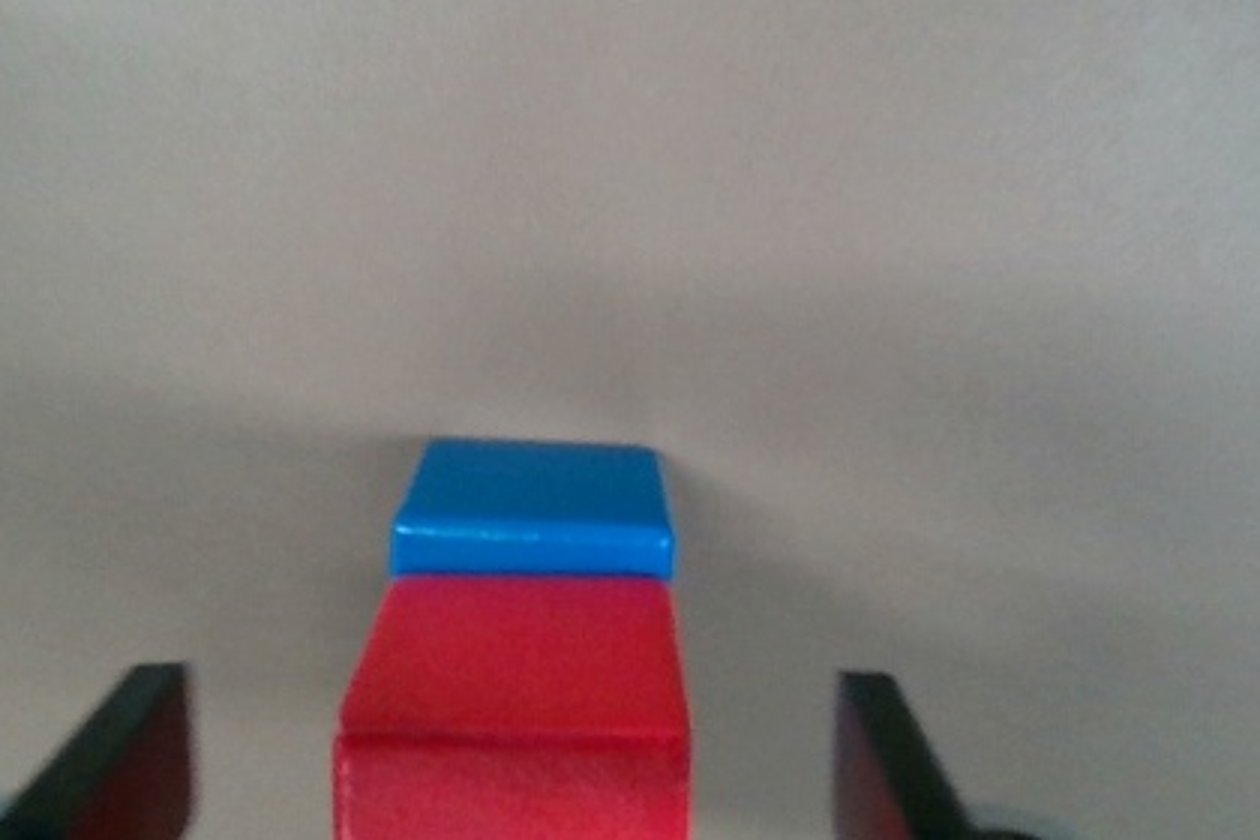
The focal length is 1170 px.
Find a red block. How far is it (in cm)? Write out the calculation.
Pixel: (511, 790)
Edge pixels: (337, 787), (688, 787)
Size in pixels = 688 − 337 = 351 px
True size ≈ 4.5 cm
Depth = focal length × true size ÷ size in pixels = 1170 × 4.5 ÷ 351 = 15.0 cm
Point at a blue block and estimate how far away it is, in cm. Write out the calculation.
Pixel: (529, 505)
Edge pixels: (401, 508), (668, 511)
Size in pixels = √((668 − 401)² + (511 − 508)²) = 267 px
True size ≈ 4.7 cm
Depth = focal length × true size ÷ size in pixels = 1170 × 4.7 ÷ 267 = 20.6 cm
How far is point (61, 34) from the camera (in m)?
0.228
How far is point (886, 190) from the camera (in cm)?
23.7
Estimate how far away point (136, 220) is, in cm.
23.4
